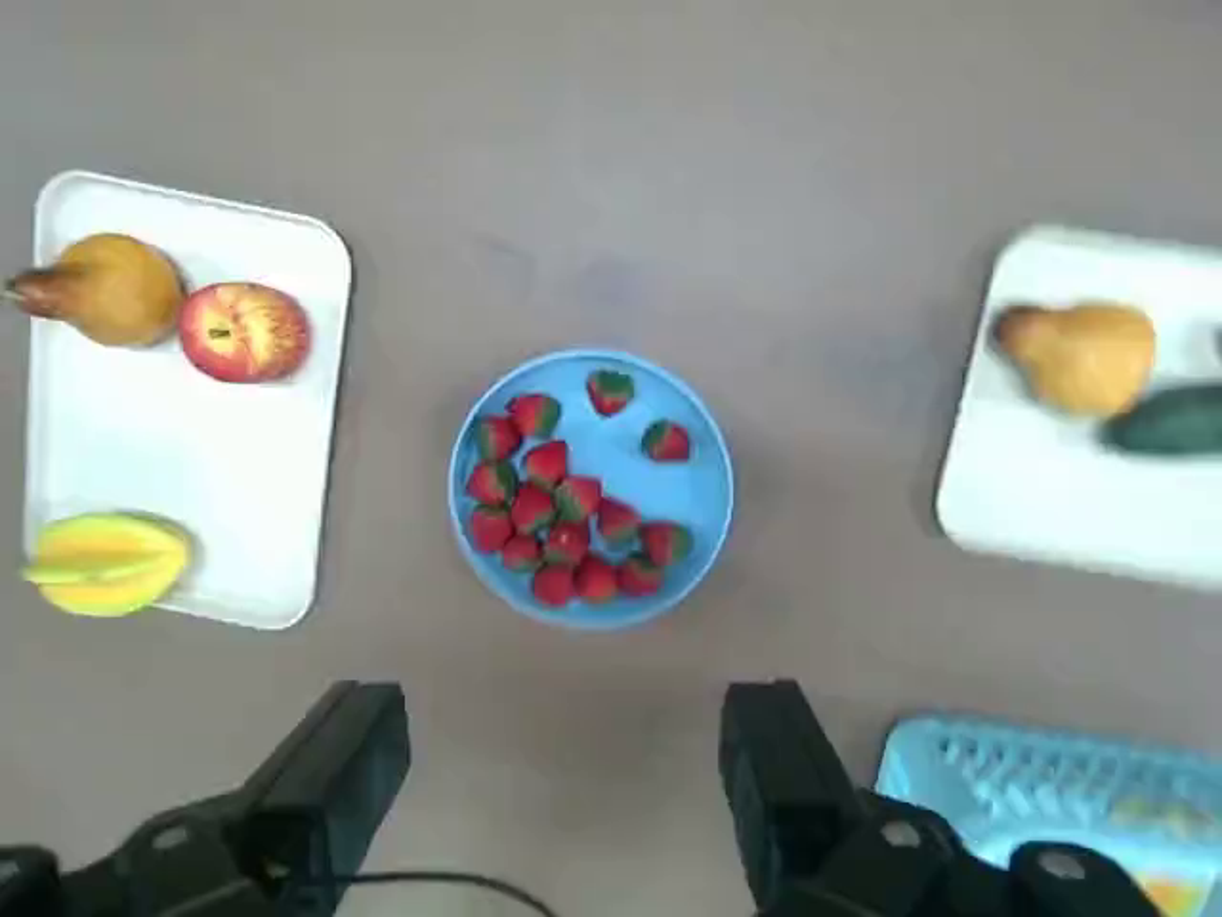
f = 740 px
the blue bowl width (real) (millimeters) ... 198
measured depth of the dark red strawberry at x=608, y=386 (millimeters) ... 511
